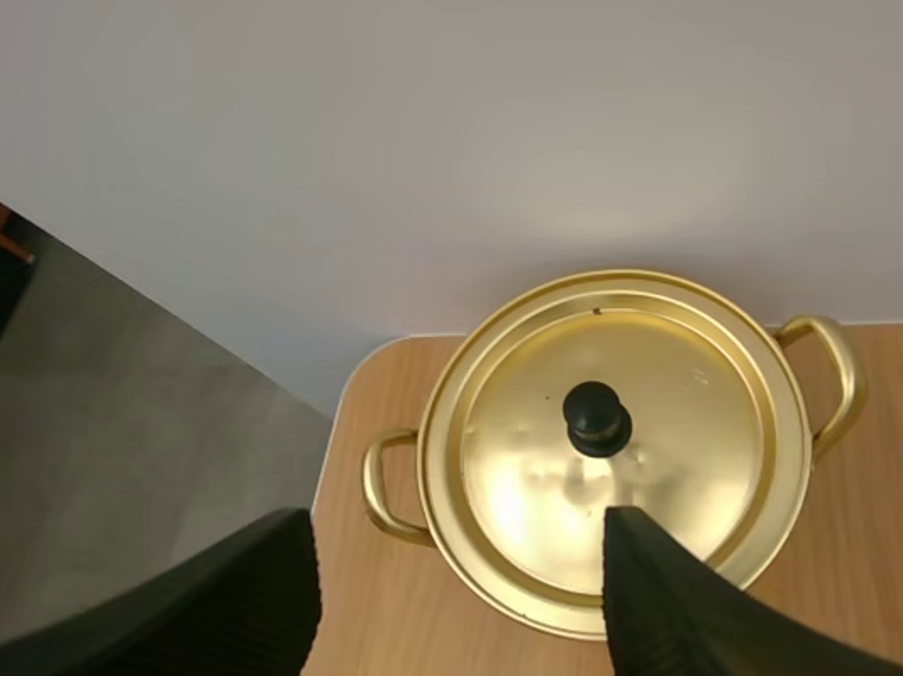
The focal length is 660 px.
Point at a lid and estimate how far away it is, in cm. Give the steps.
Location: (681, 412)
Endpoints: (429, 511), (795, 382)
Apparent span = sqrt((795 - 429)^2 + (511 - 382)^2) = 388 px
Physical span ≈ 16.6 cm
Depth = focal length * physical span / apparent span = 660 * 16.6 / 388 = 28.2 cm
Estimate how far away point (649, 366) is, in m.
0.297
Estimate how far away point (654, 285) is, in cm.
31.2
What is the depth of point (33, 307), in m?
1.683
